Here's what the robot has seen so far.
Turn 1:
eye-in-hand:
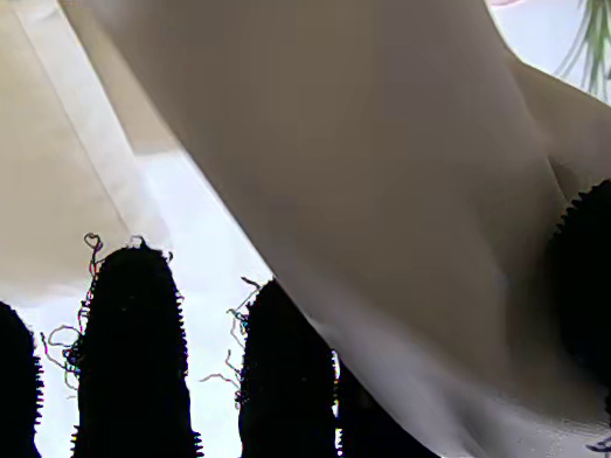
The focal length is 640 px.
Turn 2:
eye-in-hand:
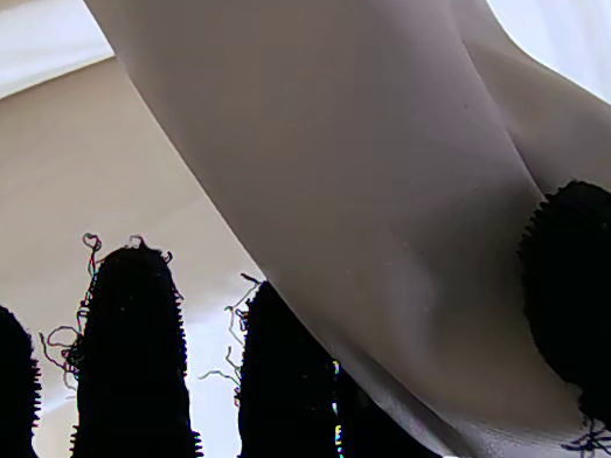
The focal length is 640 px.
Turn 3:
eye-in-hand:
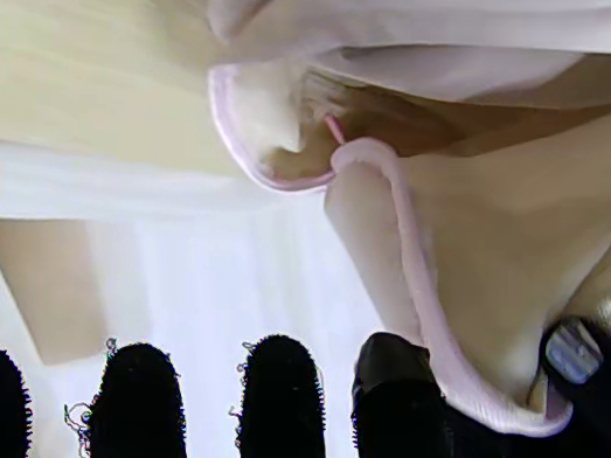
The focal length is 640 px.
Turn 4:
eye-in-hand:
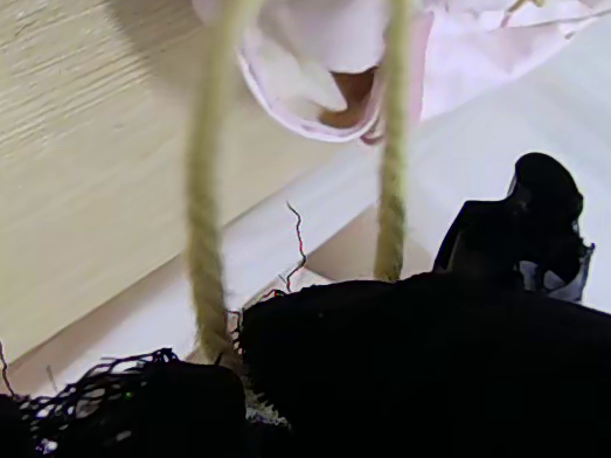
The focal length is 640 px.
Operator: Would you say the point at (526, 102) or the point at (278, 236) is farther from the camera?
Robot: The point at (526, 102).
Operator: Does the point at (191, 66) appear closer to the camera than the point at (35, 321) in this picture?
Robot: Yes.
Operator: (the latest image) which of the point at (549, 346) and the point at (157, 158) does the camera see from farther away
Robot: The point at (157, 158).
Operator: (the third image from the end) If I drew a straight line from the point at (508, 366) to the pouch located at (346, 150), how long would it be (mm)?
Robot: 41 millimetres.
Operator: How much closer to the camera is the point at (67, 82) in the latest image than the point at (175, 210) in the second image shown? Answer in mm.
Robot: 250 millimetres.
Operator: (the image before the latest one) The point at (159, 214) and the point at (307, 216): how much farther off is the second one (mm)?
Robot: 198 millimetres.
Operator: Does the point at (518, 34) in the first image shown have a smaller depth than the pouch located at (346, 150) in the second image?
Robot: No.
